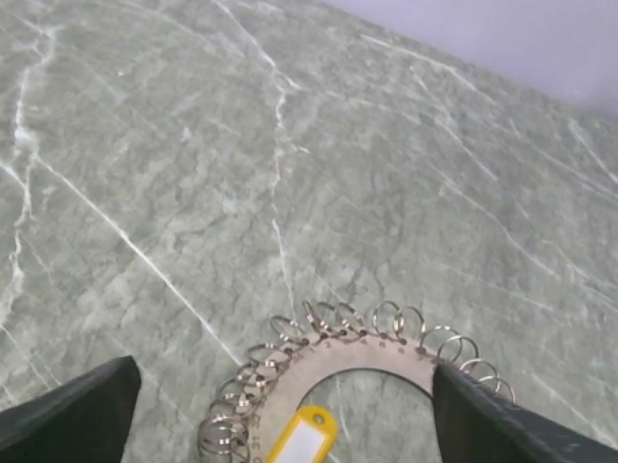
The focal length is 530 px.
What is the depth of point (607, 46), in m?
0.538
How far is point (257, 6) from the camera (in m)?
0.526
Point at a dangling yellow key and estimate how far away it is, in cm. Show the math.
Position in the image: (300, 450)
Edge pixels: (278, 439), (322, 462)
Apparent span = √((322 - 278)² + (462 - 439)²) = 50 px
True span ≈ 2.3 cm
Depth = focal length × true span / apparent span = 530 × 2.3 / 50 = 24.4 cm
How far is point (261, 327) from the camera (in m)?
0.284
